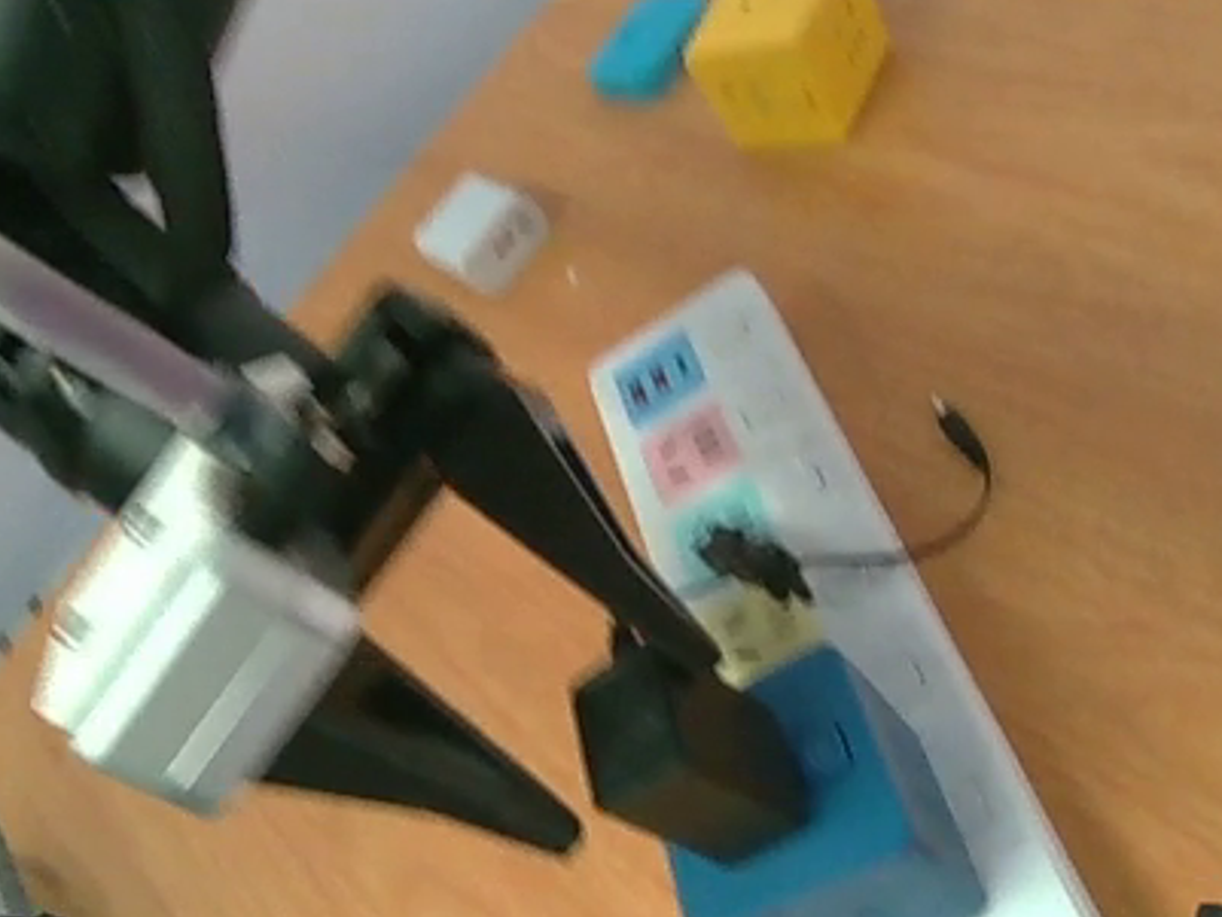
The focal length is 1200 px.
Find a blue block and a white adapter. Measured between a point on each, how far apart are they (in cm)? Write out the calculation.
Blue block: pixel (638, 62), depth ≈ 61.0 cm
White adapter: pixel (483, 230), depth ≈ 58.7 cm
Difference in the image plane ≈ 12.0 cm
Depth difference = 61.0 − 58.7 = 2.3 cm
Total distance = √(difference in the image plane² + depth difference²) = √(12.0² + 2.3²) = 12.2 cm
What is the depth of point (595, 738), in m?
0.259
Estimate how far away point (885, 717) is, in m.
0.302
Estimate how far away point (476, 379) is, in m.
0.228
